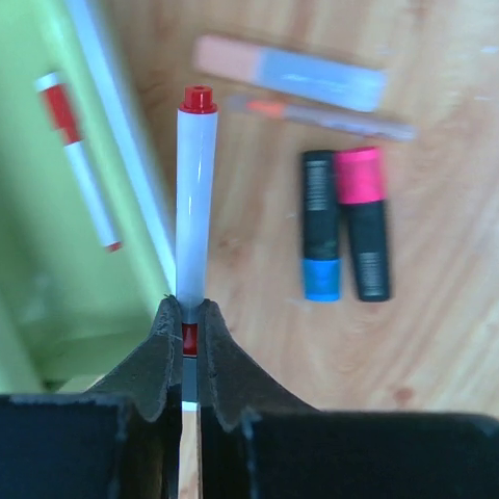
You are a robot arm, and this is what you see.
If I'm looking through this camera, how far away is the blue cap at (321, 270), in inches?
12.2 inches.

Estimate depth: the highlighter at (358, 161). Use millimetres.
275 millimetres.

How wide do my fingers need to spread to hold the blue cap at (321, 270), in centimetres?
2.4 centimetres.

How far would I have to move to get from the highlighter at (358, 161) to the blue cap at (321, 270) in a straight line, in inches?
3.1 inches.

